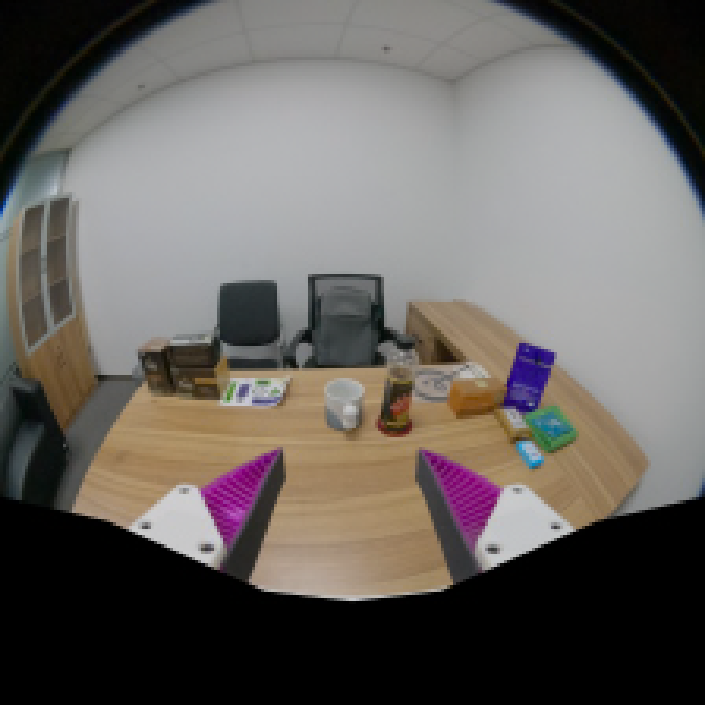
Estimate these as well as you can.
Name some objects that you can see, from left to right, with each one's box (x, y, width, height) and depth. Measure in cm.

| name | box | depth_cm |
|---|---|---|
| small brown box | [138, 337, 35, 56] | 61.1 |
| dark brown box | [170, 368, 50, 32] | 65.1 |
| dark brown box | [170, 334, 50, 34] | 61.4 |
| black office chair | [217, 280, 66, 88] | 159.4 |
| white green booklet | [220, 378, 70, 28] | 72.8 |
| black office chair | [283, 274, 117, 94] | 141.7 |
| white mug | [324, 378, 41, 53] | 67.4 |
| glass bottle | [378, 337, 41, 97] | 54.2 |
| wooden cabinet | [406, 302, 57, 63] | 136.0 |
| small brown box | [447, 378, 60, 37] | 64.1 |
| small brown box | [494, 406, 38, 35] | 61.2 |
| small blue packet | [504, 343, 50, 69] | 65.5 |
| small blue packet | [516, 441, 28, 28] | 49.7 |
| green packet | [526, 406, 50, 47] | 56.7 |

